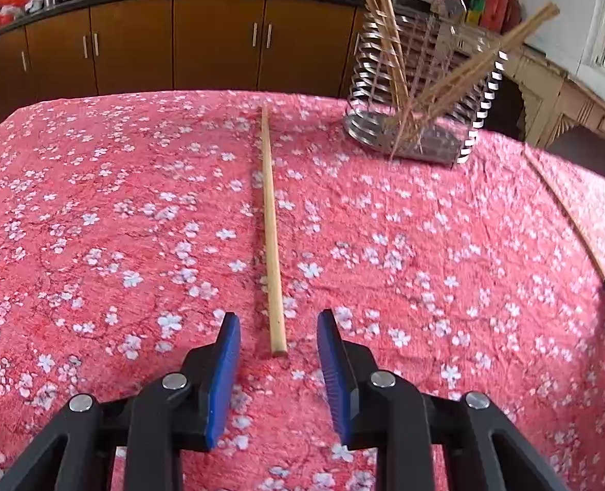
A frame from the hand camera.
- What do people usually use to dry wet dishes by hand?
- A dish towel.
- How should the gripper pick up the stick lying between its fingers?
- Close the fingers gently across its narrow width, then lift slowly so it doesn't roll or snap.
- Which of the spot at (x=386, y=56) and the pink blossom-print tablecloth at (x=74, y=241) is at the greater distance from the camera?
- the spot at (x=386, y=56)
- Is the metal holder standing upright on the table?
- Yes, it's upright.
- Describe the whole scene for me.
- A two-fingered black gripper with blue pads is over a table covered in pink cloth with white blossoms. One thin wooden stick lies between the fingers, another lies off to the right, and more stand in a slotted metal holder at the back. Brown cabinets are visible behind the table.
